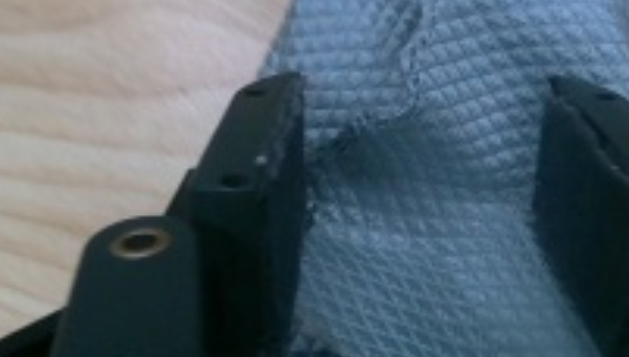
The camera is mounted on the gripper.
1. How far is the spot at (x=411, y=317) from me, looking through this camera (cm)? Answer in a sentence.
From where the picture was taken, the spot at (x=411, y=317) is about 10.1 cm away.
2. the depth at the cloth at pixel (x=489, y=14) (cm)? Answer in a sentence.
From the lens, the cloth at pixel (x=489, y=14) is about 10.6 cm away.
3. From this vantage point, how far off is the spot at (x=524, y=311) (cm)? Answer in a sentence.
The spot at (x=524, y=311) is at a depth of 9.8 cm.
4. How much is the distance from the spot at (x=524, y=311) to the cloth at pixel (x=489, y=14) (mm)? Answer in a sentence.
The estimated distance from the cloth at pixel (x=489, y=14) to the spot at (x=524, y=311) is 47 mm.
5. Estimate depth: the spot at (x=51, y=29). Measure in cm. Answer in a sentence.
The distance between the lens and the spot at (x=51, y=29) is 16.0 cm.
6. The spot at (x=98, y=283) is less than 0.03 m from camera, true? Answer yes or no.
No.
